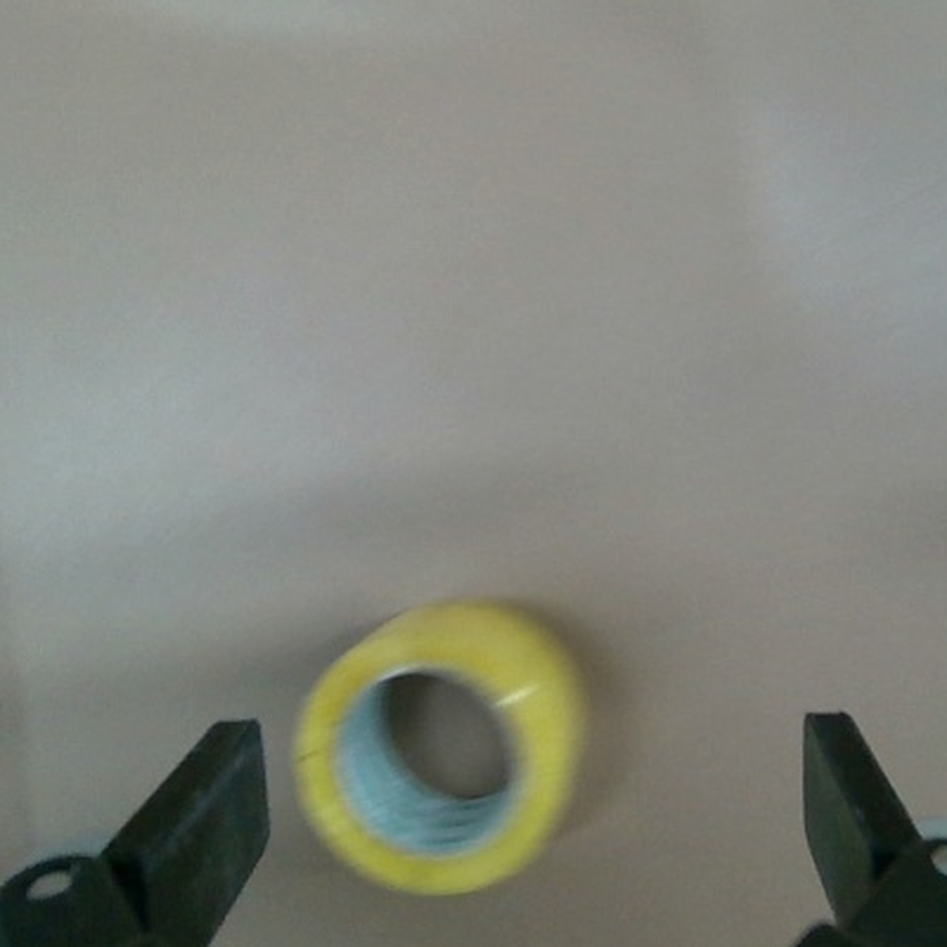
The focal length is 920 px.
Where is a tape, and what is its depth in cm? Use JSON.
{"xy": [413, 836], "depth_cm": 37.6}
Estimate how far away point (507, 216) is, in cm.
40.7
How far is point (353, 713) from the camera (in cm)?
38.1
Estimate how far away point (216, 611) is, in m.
0.430
